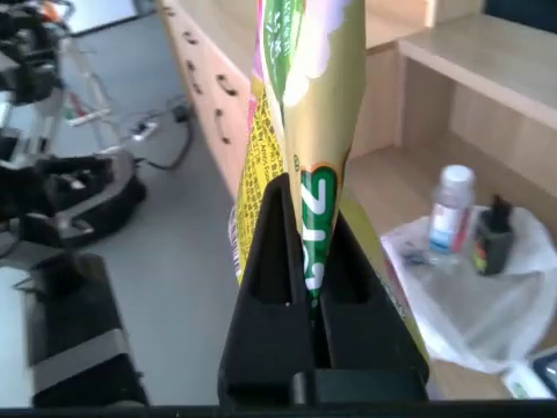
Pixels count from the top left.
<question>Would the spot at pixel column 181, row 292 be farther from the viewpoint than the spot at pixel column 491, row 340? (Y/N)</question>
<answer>Y</answer>
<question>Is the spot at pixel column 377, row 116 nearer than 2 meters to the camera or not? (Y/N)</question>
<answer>Y</answer>
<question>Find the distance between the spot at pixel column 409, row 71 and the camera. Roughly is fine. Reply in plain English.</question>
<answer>The spot at pixel column 409, row 71 has a depth from the camera of 0.82 meters.</answer>
